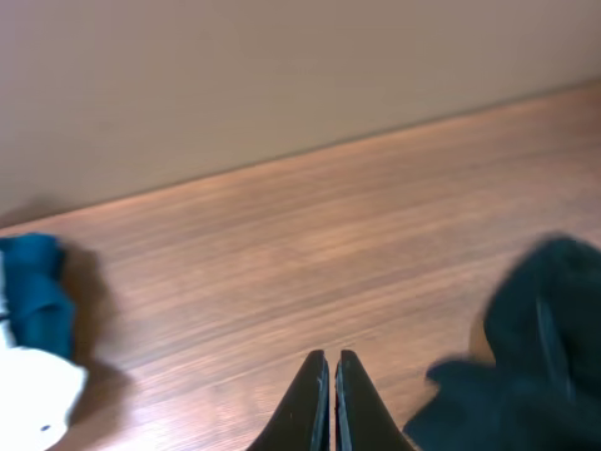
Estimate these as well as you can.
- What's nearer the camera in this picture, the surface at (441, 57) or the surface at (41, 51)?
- the surface at (41, 51)
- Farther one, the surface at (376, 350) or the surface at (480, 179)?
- the surface at (480, 179)
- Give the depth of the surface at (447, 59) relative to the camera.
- 50.4 centimetres
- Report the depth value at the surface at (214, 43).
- 42.4 centimetres
